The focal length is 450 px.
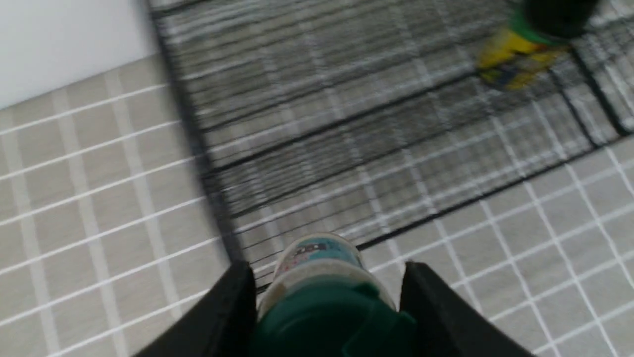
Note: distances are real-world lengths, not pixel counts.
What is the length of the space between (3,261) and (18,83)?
6.15 inches

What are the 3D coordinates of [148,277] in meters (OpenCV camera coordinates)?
(-0.147, 0.081, 0.389)

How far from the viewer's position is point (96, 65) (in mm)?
420

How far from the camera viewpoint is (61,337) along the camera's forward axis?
0.370 metres

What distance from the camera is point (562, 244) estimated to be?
43.1 centimetres

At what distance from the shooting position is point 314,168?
0.437 meters

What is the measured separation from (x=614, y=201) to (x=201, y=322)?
0.486 m

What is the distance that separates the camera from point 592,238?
437 millimetres

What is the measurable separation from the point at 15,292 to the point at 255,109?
259 millimetres

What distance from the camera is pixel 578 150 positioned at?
0.464 metres

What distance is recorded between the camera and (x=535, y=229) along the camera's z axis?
433mm

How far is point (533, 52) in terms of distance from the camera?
14.19 inches

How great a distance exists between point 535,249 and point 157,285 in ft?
1.143

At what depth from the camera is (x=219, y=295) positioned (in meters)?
0.095

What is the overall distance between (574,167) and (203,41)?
1.289 ft

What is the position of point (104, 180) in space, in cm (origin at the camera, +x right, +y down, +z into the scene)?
(-19.4, -0.3, 40.6)

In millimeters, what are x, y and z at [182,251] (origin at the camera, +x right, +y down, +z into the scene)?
(-121, 60, 399)

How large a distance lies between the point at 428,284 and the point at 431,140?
36.7 centimetres
